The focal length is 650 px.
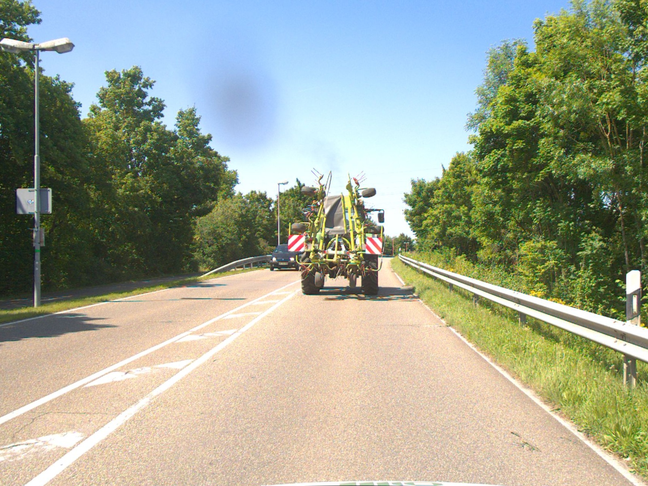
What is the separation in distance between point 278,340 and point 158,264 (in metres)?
29.8

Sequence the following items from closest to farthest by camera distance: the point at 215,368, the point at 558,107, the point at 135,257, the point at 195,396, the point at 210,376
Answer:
the point at 195,396 < the point at 210,376 < the point at 215,368 < the point at 558,107 < the point at 135,257

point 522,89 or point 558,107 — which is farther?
point 522,89

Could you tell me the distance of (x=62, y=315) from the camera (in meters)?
13.8

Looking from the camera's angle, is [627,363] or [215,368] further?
[215,368]

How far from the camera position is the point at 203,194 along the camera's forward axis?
3963cm

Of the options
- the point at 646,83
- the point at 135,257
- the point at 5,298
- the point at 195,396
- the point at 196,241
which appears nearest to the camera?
the point at 195,396

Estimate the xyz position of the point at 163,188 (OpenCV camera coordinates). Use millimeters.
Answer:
(-9334, -3030, 38705)

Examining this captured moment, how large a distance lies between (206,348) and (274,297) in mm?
9005

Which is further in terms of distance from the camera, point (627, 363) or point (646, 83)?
point (646, 83)

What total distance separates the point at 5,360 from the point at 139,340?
2033mm

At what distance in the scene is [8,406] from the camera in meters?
6.15

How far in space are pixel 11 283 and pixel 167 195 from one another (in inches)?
613

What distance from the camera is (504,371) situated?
25.3 feet

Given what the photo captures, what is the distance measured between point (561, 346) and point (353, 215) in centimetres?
1031

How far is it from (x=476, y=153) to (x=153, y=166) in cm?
2310

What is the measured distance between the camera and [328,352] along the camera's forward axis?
29.6ft

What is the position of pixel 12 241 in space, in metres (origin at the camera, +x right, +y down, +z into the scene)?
(-10.96, -0.06, 23.63)

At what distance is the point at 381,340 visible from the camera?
1018cm

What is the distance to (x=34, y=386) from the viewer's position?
22.7 feet

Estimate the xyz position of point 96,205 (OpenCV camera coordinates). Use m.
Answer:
(-11.85, -1.86, 34.84)

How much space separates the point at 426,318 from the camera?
13.2 m

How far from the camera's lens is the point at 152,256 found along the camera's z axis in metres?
38.2
